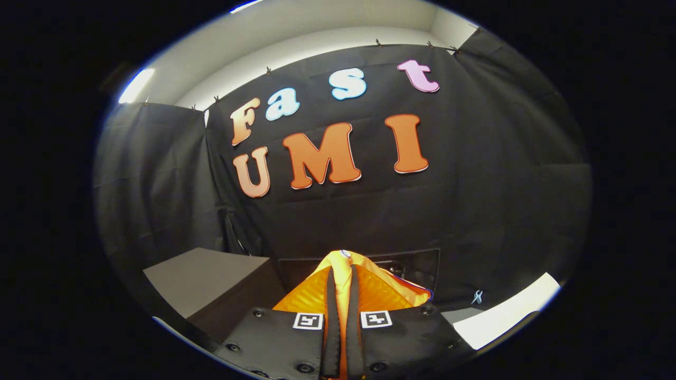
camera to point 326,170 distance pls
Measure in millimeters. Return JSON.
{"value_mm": 845}
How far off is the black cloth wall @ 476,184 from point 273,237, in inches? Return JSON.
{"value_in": 48.8}
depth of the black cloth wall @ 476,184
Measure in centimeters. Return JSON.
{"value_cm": 67.0}
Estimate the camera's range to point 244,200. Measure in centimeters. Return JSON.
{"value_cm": 101.3}
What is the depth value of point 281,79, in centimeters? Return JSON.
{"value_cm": 82.5}
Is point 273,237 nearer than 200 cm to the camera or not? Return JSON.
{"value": true}
